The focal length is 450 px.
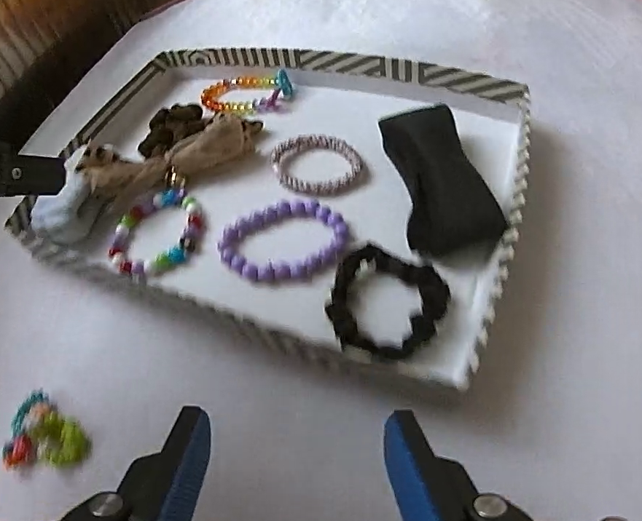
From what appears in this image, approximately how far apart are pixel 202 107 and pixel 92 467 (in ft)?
0.98

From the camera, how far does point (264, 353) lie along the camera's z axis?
227mm

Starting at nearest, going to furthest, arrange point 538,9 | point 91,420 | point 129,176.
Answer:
1. point 91,420
2. point 129,176
3. point 538,9

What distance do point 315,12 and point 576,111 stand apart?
25.0cm

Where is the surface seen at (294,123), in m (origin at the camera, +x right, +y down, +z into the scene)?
(-0.020, -0.106, 0.332)

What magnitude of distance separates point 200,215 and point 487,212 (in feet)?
0.59

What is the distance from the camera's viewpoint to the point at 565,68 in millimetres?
306

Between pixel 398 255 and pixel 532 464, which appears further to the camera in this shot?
pixel 398 255

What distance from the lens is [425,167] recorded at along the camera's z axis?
0.809 feet

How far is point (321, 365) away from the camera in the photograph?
21.4 centimetres

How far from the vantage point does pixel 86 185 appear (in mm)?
281

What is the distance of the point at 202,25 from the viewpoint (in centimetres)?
42.2

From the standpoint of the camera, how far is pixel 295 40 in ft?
1.24

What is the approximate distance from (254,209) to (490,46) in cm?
23.8

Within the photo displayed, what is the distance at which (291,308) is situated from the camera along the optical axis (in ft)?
0.79

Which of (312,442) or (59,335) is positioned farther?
(59,335)

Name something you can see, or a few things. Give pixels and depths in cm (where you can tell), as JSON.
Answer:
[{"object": "black scrunchie", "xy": [390, 310], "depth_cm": 23.0}, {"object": "purple bead bracelet", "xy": [284, 241]}, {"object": "multicolour bead bracelet", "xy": [157, 233]}]

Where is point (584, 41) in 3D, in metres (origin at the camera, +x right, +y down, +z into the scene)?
(0.229, -0.195, 0.304)
